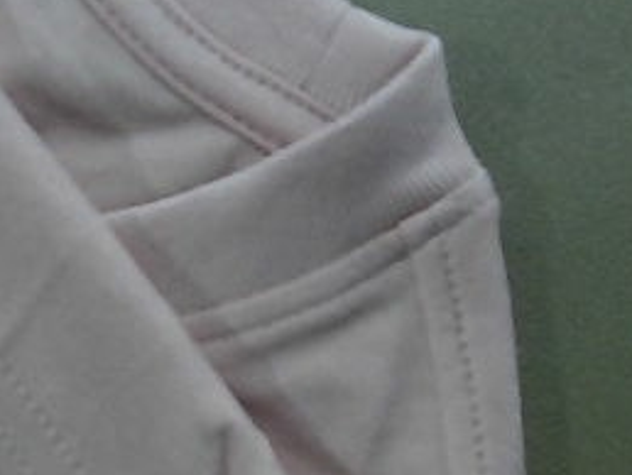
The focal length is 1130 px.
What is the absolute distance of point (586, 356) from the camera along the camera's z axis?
0.502 ft

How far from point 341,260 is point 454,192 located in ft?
0.06

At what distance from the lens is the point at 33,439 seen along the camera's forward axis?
154 mm

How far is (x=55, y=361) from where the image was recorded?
154mm

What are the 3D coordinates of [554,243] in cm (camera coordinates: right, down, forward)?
(3.3, 0.1, 15.5)

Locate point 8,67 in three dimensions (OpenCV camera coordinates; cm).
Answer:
(-4.3, -2.4, 16.3)

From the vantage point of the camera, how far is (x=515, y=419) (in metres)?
0.15

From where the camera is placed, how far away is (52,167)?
0.16 m

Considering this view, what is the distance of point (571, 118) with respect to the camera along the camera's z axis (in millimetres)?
157

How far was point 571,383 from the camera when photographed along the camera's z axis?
15.3cm

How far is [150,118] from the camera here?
161mm

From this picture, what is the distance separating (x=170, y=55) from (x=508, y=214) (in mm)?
52

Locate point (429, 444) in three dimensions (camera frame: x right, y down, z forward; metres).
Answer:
(0.015, 0.028, 0.152)

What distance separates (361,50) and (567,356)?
0.166ft

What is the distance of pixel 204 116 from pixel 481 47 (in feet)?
0.13

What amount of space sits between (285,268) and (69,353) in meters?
0.03

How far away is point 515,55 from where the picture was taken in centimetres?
15.9

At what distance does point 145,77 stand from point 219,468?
0.181 feet
